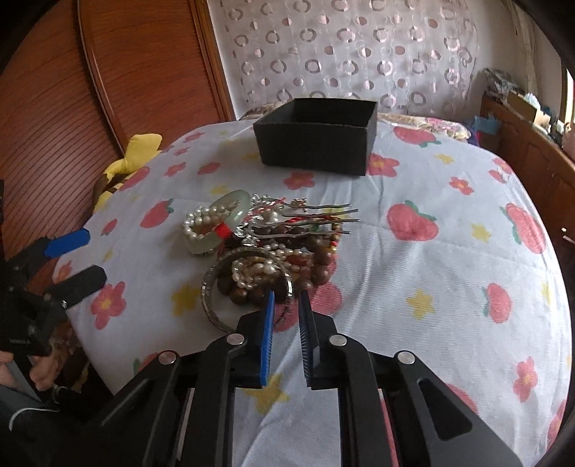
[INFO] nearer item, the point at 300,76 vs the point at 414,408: the point at 414,408
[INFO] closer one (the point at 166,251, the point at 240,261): the point at 240,261
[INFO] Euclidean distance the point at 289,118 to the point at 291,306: 0.270 m
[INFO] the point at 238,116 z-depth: 2.108 m
